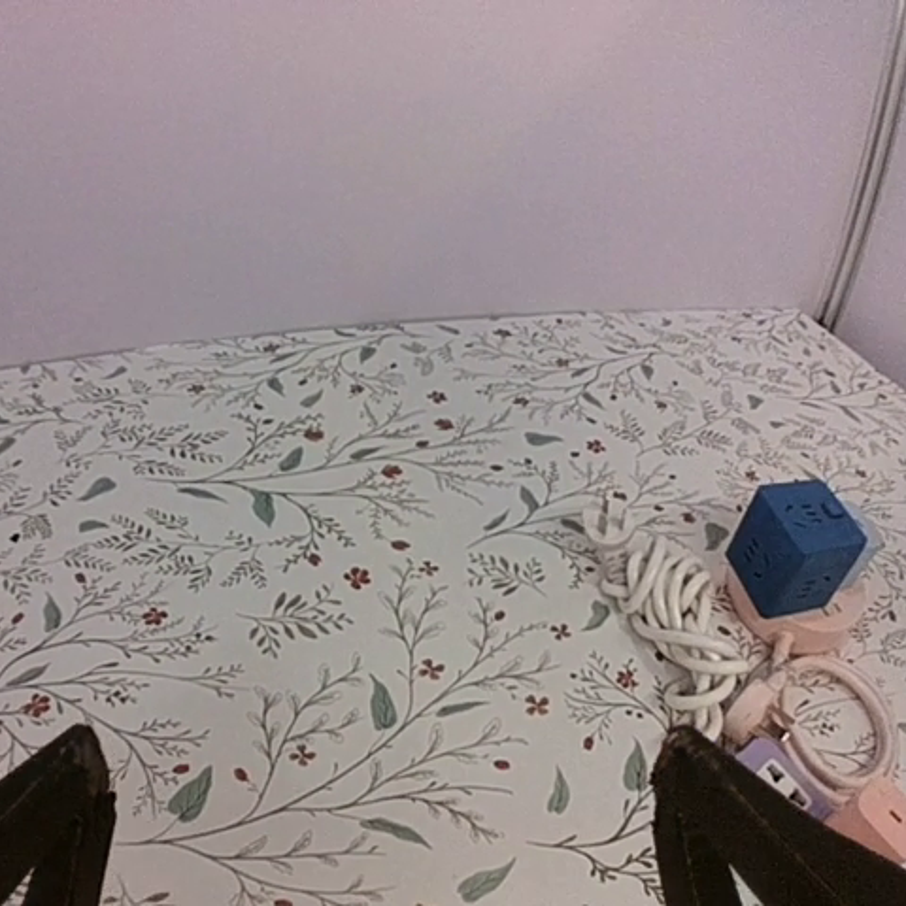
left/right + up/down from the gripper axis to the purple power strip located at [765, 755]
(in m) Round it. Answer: right: 0.20 m / down: 0.17 m
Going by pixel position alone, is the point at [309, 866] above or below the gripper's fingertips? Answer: below
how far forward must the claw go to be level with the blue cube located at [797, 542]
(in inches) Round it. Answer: roughly 8 in
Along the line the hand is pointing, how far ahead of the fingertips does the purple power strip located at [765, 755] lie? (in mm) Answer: roughly 110 mm
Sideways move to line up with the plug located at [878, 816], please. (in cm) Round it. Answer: right: 22 cm
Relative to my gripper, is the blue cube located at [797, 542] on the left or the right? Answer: right
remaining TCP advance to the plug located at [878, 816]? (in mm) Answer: roughly 43 mm
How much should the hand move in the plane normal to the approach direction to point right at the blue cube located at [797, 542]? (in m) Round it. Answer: right: 0.23 m / down: 0.09 m
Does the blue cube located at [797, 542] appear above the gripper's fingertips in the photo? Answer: yes
